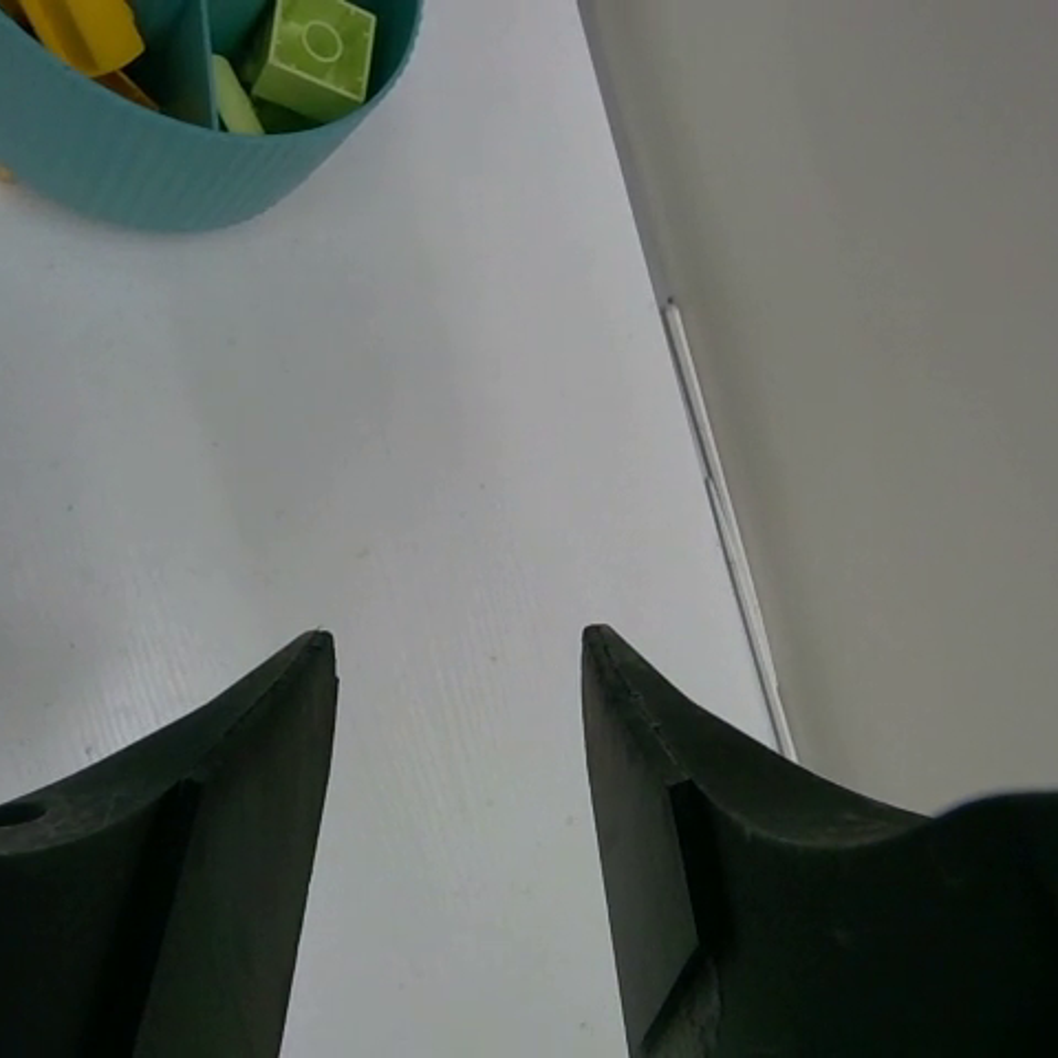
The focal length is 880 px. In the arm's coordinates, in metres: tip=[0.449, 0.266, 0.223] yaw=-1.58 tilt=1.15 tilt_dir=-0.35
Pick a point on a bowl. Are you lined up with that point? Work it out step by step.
Bowl: pixel (157, 179)
Where the gripper would land if it went straight down: (145, 665)
Gap right in the image ≈ -0.023 m
Gap up in the image ≈ 0.141 m
Image right, in the arm's axes = (cos(yaw), sin(yaw)) = (cos(-1.58), sin(-1.58)) = (-0.009, -1.000)
Image up, in the arm's axes = (-sin(yaw), cos(yaw)) = (1.000, -0.009)
Move = gap right × image right + gap up × image up = -0.023 × (-0.009, -1.000) + 0.141 × (1.000, -0.009) = (0.141, 0.022) m
Target = tip + move = (0.449, 0.266) + (0.141, 0.022) = (0.590, 0.288) m
Distance to move = √(0.141² + 0.022²) = 0.143 m
Lined up (within 0.02 m)? 0.143 ≥ 0.02, so no
